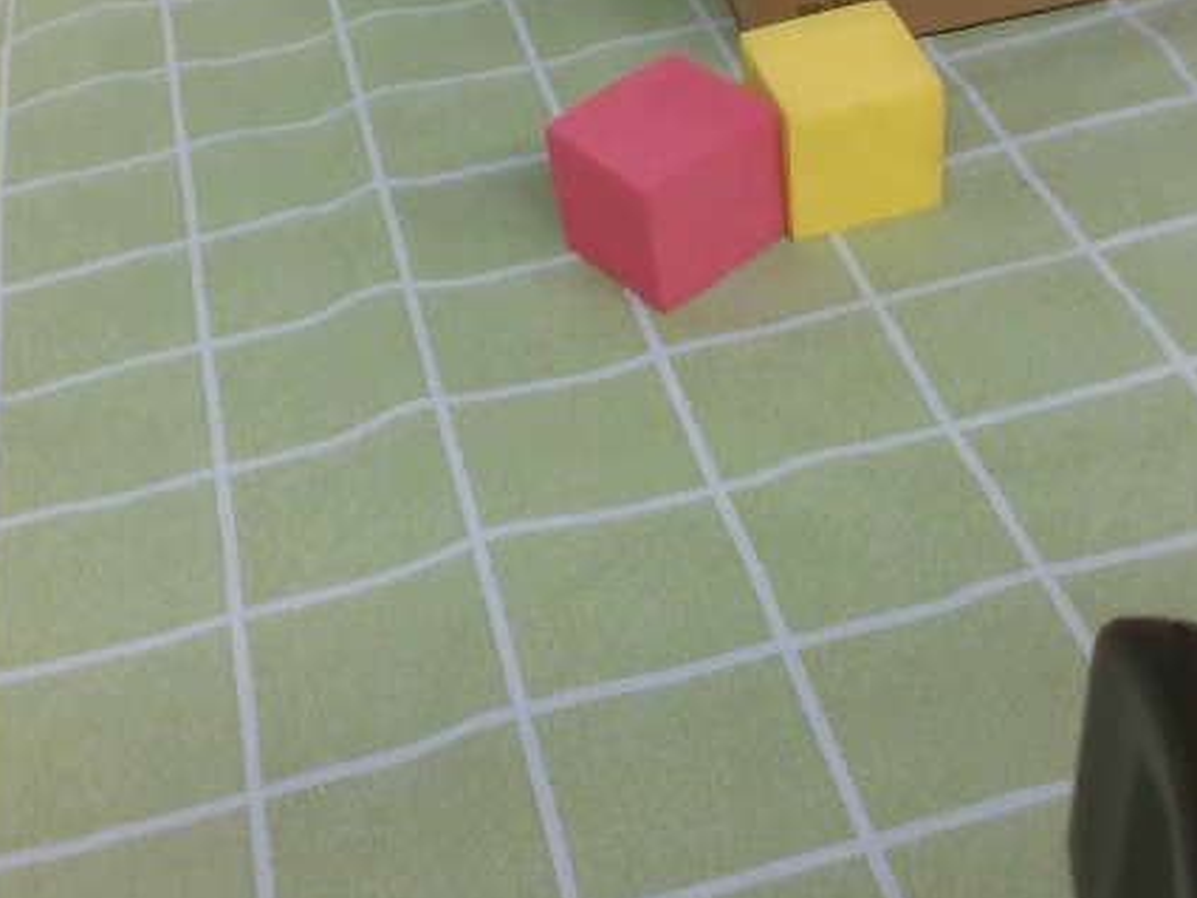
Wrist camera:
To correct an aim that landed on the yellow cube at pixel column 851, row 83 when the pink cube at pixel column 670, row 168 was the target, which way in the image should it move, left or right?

left

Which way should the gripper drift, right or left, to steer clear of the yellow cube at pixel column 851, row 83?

left

